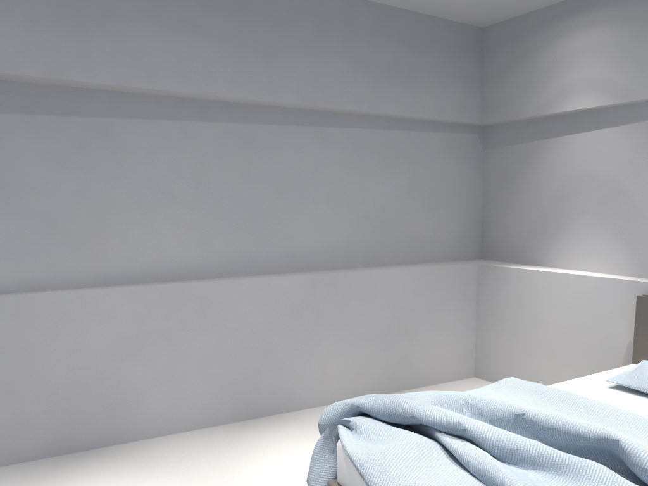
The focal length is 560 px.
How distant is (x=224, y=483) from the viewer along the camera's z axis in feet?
9.05

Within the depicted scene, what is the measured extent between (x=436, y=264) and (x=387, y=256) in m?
0.40

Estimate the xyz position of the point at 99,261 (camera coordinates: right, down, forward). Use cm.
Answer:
(-127, 11, 316)

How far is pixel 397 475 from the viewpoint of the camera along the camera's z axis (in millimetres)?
1872

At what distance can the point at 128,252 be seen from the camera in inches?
127

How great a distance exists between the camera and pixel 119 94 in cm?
316

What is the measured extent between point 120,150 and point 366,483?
226cm

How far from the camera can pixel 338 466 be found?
226cm

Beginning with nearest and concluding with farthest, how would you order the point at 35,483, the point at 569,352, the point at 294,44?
the point at 35,483
the point at 294,44
the point at 569,352

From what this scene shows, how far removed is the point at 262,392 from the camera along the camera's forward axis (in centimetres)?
359

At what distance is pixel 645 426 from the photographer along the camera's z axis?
227cm

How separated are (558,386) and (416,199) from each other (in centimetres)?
184

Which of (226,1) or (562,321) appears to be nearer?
(226,1)

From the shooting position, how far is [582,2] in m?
3.72

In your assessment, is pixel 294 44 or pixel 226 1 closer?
pixel 226 1

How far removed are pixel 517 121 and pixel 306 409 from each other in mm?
2666

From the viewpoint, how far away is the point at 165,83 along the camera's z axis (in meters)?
3.13

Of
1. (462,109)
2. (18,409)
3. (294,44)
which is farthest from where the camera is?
(462,109)

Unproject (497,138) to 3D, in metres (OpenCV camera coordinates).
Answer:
(1.39, -0.83, 4.49)

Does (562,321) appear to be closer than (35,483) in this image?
No

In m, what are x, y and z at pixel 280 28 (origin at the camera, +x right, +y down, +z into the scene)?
(-0.27, -1.33, 3.48)

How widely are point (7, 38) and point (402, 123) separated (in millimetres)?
2583

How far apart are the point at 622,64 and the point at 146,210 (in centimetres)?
306
